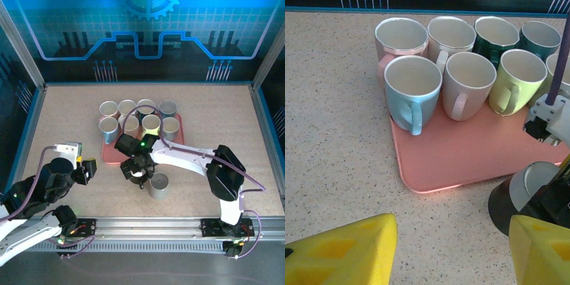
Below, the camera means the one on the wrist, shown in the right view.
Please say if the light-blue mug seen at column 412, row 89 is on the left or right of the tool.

left

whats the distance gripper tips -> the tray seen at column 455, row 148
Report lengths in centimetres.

30.5

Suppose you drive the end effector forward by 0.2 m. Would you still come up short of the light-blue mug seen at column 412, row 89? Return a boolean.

True

